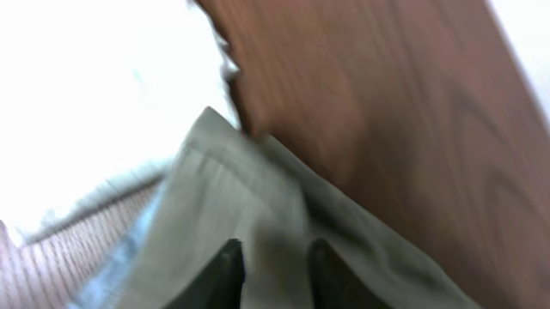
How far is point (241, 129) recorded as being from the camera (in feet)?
0.753

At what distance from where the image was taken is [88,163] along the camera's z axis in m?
0.181

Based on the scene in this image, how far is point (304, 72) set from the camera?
0.821 ft

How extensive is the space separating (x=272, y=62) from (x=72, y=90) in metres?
0.150

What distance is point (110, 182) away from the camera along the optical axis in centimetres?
18.4

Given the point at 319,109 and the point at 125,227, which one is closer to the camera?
the point at 125,227

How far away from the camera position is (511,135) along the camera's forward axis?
0.959 ft

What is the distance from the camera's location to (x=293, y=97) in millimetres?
245

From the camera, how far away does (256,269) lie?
216 mm

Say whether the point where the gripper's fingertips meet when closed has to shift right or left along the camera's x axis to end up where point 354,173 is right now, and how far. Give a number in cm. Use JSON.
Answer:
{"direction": "right", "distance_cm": 7.0}

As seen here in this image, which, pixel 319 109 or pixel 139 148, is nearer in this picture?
pixel 139 148

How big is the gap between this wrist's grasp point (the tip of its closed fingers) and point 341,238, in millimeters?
159

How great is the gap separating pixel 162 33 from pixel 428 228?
277 mm

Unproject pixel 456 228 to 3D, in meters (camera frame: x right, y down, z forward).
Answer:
(0.171, 0.070, 0.263)

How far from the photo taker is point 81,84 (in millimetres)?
181

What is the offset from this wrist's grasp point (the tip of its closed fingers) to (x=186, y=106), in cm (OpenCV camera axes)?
(-6.3, -6.8, 10.2)

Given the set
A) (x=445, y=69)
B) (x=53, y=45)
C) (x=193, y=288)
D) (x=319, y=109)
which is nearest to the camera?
(x=193, y=288)

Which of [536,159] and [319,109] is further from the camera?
[536,159]

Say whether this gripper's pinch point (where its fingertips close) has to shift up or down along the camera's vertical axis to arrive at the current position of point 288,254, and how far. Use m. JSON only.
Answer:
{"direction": "down", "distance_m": 0.046}

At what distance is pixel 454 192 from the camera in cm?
26.8

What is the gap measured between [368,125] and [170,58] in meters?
0.175

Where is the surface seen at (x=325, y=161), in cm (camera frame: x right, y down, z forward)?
(4.2, 0.6, 24.3)

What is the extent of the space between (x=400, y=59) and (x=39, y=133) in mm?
302

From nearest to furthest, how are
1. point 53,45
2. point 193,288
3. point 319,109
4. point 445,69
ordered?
point 193,288, point 53,45, point 319,109, point 445,69

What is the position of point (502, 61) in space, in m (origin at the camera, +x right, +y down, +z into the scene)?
(0.247, -0.103, 0.303)

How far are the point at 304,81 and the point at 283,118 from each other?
40 millimetres
